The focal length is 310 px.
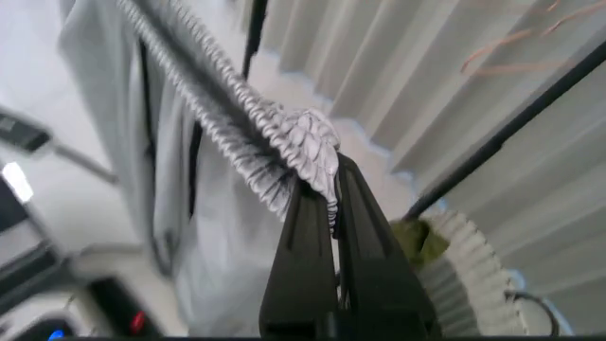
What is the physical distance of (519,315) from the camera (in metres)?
0.72

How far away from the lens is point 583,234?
1049 mm

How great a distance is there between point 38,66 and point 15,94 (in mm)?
177

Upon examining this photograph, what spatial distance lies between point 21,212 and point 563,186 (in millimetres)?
1491

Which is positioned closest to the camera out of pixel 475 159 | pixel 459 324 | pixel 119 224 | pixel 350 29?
pixel 475 159

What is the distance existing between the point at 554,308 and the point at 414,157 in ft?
2.81

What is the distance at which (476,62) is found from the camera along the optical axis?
1.06m

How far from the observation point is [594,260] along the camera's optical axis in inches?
41.89

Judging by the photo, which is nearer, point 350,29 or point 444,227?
point 444,227

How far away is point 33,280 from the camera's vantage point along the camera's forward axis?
1.486 feet

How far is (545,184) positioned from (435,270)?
545 mm

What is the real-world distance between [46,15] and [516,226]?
7.626 feet

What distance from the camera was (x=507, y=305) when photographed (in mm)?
755

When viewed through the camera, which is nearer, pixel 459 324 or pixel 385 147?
pixel 459 324

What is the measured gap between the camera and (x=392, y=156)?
150.4cm

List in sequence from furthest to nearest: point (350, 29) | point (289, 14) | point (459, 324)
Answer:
1. point (289, 14)
2. point (350, 29)
3. point (459, 324)

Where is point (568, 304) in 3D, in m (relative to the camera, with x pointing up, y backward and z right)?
(-0.547, -1.214, 1.090)

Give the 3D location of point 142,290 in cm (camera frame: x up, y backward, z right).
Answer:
(-29.1, -73.0, -37.7)

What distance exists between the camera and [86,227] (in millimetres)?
992

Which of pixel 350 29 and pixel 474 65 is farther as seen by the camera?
pixel 350 29

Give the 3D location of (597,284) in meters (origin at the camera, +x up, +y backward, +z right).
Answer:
(-0.418, -1.087, 1.082)

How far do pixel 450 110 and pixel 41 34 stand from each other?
5.966 feet

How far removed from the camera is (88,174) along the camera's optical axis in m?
1.09
